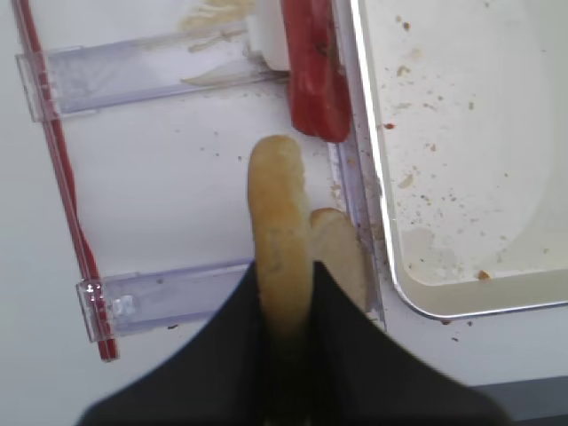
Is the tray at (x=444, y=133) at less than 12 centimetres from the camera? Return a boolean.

False

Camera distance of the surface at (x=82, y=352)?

Somewhere near 28.4 centimetres.

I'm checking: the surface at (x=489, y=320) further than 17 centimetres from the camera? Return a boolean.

True

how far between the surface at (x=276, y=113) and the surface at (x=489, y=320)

Roughly 18.2 centimetres.

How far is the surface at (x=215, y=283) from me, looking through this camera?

Roughly 27.2 centimetres.

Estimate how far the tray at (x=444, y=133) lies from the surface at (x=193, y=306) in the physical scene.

Close to 18.5 centimetres.

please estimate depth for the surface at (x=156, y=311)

It's 27.7 centimetres away.

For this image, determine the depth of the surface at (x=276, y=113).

Approximately 25.4 centimetres.

